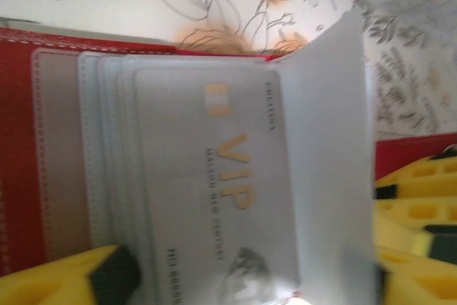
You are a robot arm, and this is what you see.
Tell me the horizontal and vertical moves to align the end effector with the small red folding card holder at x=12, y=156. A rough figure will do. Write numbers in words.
seven centimetres to the left / three centimetres up

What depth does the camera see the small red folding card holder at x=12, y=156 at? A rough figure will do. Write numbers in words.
nine centimetres

